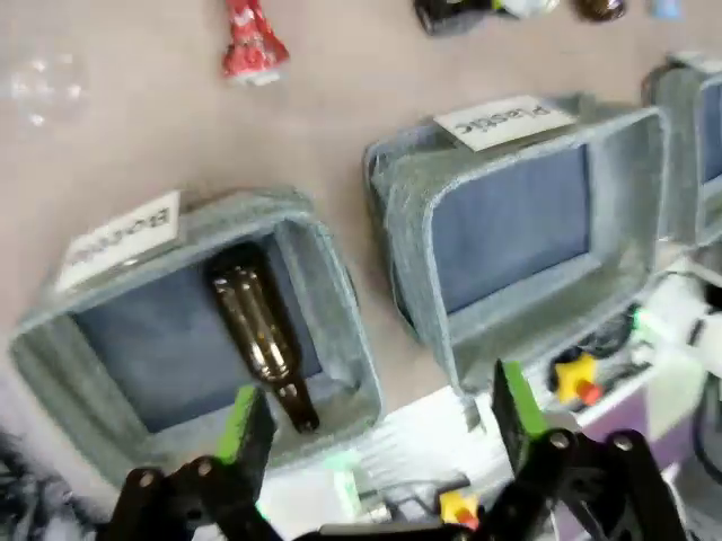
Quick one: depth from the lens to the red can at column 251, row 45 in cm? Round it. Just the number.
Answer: 24
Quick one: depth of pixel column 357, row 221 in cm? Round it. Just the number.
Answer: 37
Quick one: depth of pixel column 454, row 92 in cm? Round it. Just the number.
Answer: 34
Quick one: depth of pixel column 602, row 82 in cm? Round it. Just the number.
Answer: 38
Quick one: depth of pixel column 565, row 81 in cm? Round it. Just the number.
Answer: 37
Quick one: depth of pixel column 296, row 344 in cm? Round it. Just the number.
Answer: 34
